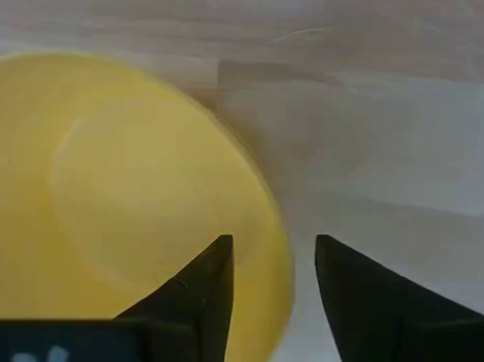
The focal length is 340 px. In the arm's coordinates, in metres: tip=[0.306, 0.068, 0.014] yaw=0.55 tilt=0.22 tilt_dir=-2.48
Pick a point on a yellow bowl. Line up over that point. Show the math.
Yellow bowl: pixel (87, 176)
Where the gripper would land: (281, 220)
Gap right in the image ≈ -0.082 m
Gap up in the image ≈ 0.010 m
Image right, in the arm's axes = (cos(yaw), sin(yaw)) = (cos(0.55), sin(0.55)) = (0.853, 0.523)
Image up, in the arm's axes = (-sin(yaw), cos(yaw)) = (-0.523, 0.853)
Move = gap right × image right + gap up × image up = -0.082 × (0.853, 0.523) + 0.010 × (-0.523, 0.853) = (-0.075, -0.034) m
New position = tip + move = (0.306, 0.068) + (-0.075, -0.034) = (0.231, 0.034) m
Distance to move = √((-0.075)² + (-0.034)²) = 0.082 m
Already lined up (within 0.02 m)? 0.082 ≥ 0.02, so no
